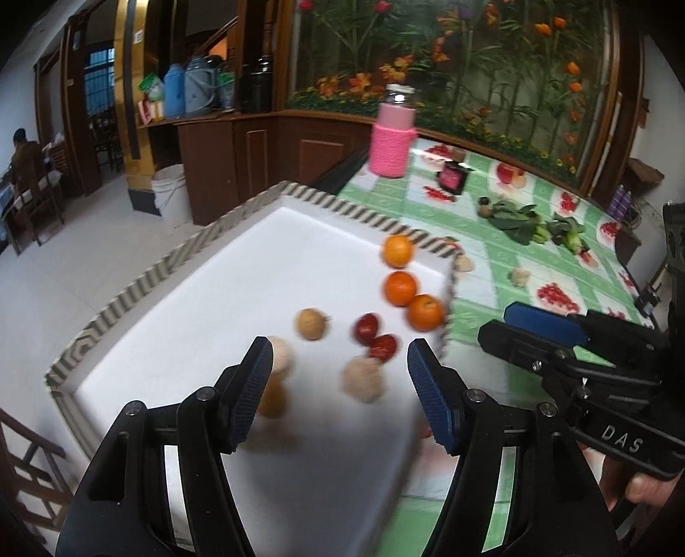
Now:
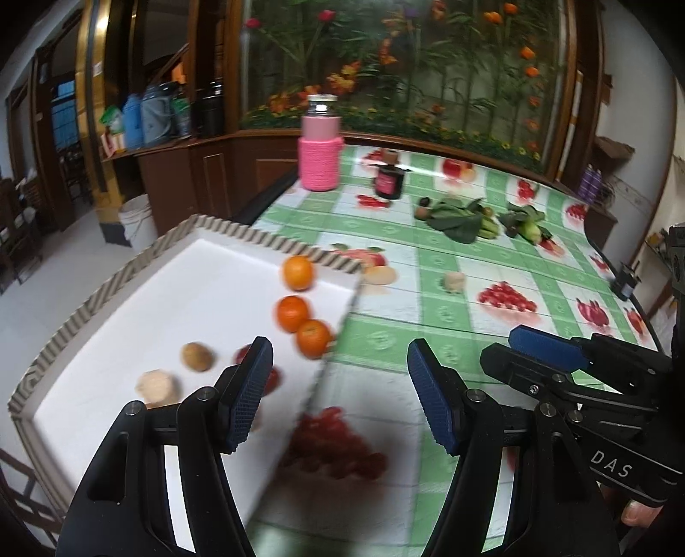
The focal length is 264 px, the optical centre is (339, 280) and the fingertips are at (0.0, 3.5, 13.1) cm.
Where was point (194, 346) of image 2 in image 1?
[311, 313]
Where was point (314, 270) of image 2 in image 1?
[412, 250]
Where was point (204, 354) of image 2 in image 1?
[321, 322]
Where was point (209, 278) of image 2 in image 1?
[304, 247]
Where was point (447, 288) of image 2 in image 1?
[514, 282]
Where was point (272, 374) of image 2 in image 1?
[390, 344]
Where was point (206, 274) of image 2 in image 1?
[299, 243]
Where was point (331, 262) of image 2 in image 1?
[426, 244]
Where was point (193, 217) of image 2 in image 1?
[280, 184]
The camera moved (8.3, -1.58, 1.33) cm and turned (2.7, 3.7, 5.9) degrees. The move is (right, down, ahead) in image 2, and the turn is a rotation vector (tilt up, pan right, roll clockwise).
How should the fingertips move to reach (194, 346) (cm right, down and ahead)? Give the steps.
In image 1: (311, 313)
Lens distortion: too large to triangulate
Depth ~ 17.6 cm
Right of the camera ~ -11.1 cm
Down from the camera ~ 5.1 cm
Offset = (right, down, depth) - fingertips = (-11.1, 5.1, 17.6) - (0.0, 3.5, 13.1) = (-11.1, 1.6, 4.5) cm
Between the fingers? no
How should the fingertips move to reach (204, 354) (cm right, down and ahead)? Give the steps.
In image 1: (321, 322)
Lens distortion: too large to triangulate
Depth ~ 17.9 cm
Right of the camera ~ -10.4 cm
Down from the camera ~ 5.8 cm
Offset = (right, down, depth) - fingertips = (-10.4, 5.8, 17.9) - (0.0, 3.5, 13.1) = (-10.4, 2.3, 4.8) cm
Between the fingers? no
